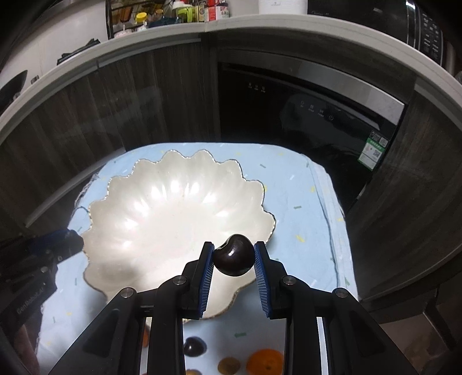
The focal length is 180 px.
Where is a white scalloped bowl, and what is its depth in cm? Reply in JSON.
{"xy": [154, 219], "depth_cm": 28.6}
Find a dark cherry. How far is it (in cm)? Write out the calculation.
Position in the image: (234, 257)
Edge pixels: (223, 243), (247, 271)
Apparent size = √((247 - 223)² + (271 - 243)²) = 37 px
Physical size ≈ 2.4 cm
Distance = focal length · physical size / apparent size = 180 · 2.4 / 37 = 11.7 cm
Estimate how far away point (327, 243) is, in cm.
25.0
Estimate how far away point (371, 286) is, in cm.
42.1
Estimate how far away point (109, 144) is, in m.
0.48
